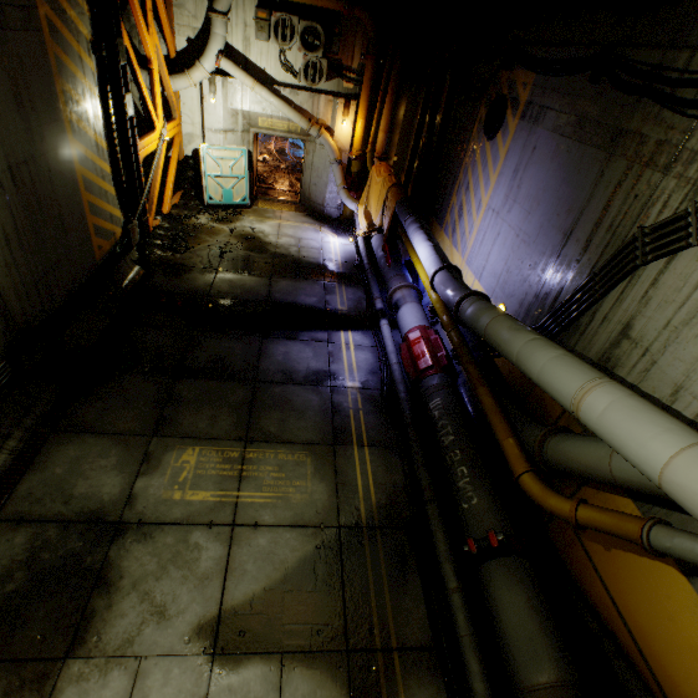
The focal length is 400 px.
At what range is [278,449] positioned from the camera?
6.63m

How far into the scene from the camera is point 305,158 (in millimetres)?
15365

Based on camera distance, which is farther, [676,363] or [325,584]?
[325,584]

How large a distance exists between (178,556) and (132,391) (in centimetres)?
329

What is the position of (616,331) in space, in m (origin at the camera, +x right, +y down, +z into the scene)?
(3.28, -0.21, 4.96)

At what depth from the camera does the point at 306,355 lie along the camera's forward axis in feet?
28.8

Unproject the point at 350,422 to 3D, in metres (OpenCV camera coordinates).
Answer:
(0.02, 1.37, 7.40)

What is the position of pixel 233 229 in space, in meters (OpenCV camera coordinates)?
(-3.93, -4.04, 13.48)

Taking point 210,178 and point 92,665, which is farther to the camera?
point 210,178

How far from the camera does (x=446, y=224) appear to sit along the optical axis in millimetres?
10711

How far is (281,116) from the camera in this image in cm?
1399

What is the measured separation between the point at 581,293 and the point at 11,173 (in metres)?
8.31

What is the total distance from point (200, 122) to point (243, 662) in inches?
616

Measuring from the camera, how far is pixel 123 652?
4.17m

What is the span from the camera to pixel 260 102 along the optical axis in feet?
44.9

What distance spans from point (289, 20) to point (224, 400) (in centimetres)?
1192

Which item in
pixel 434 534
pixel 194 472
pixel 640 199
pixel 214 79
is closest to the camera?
pixel 640 199

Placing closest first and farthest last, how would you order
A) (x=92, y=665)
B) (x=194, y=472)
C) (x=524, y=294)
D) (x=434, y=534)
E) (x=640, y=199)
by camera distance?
(x=92, y=665) → (x=640, y=199) → (x=434, y=534) → (x=194, y=472) → (x=524, y=294)

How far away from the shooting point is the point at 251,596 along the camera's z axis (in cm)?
482

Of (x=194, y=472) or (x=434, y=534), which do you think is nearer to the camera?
(x=434, y=534)

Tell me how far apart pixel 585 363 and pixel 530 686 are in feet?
11.0

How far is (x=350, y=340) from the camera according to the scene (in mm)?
9515

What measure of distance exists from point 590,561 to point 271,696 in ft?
13.3
